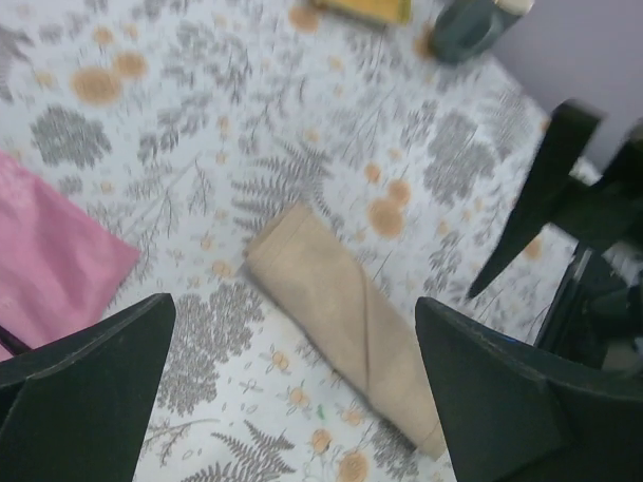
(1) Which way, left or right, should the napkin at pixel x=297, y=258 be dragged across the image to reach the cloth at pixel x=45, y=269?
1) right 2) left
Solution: 2) left
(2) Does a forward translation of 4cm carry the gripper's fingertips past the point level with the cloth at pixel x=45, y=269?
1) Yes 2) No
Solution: 2) No
